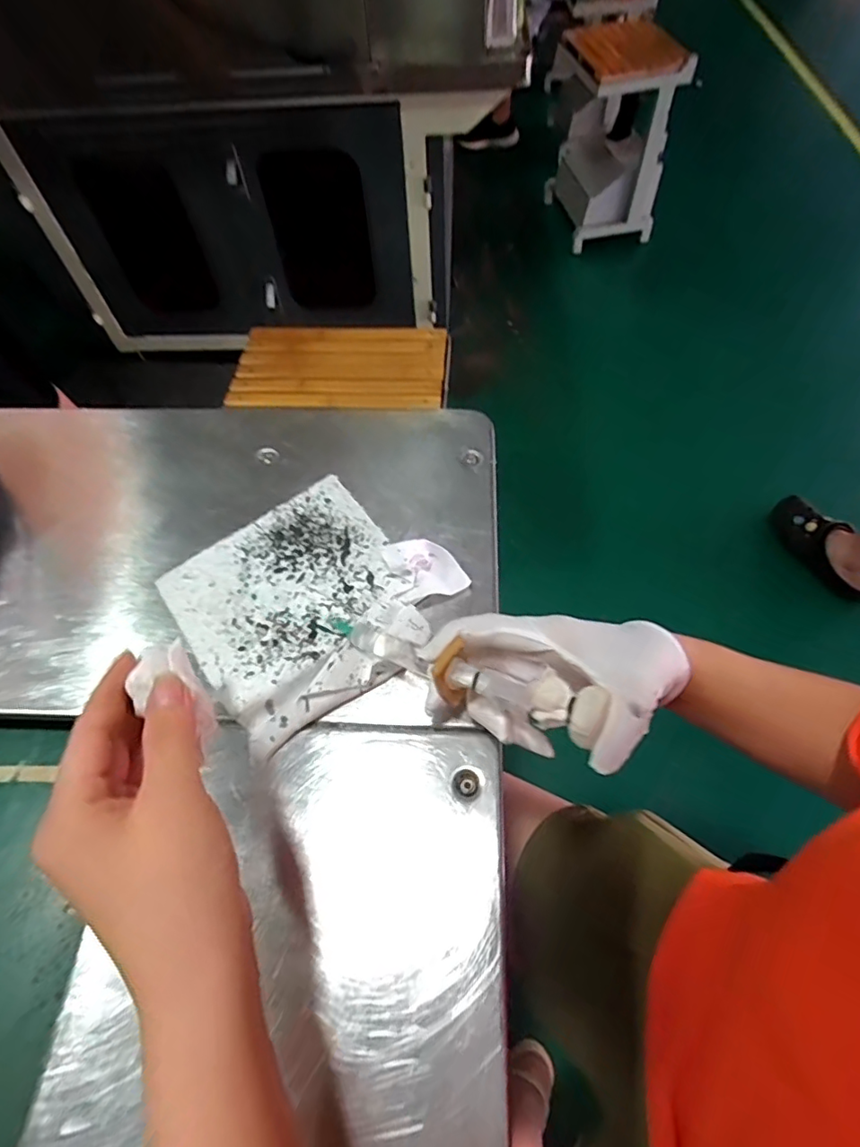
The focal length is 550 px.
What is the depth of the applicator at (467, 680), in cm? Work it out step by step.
Edges: (323, 626), (603, 727)
Actual size: about 17.8 cm
Apparent size = sqrt((603 - 323)^2 + (727 - 626)^2) = 298 px
Depth = focal length * actual size / apparent size = 550 * 17.8 / 298 = 32.9 cm
